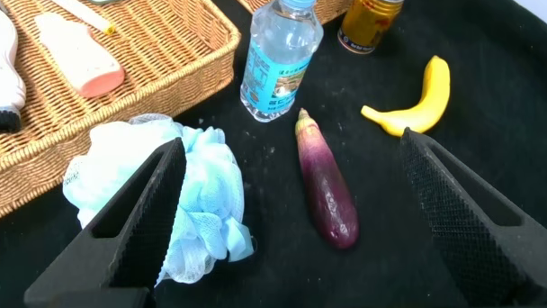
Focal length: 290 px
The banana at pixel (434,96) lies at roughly 400 mm from the camera.
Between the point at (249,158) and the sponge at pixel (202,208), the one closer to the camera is the sponge at pixel (202,208).
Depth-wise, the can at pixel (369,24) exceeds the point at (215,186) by 197 mm.
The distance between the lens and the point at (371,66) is 443 mm.
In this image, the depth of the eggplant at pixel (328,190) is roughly 297 mm.
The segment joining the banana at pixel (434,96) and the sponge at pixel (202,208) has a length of 353 mm.
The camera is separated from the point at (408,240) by 325 mm.
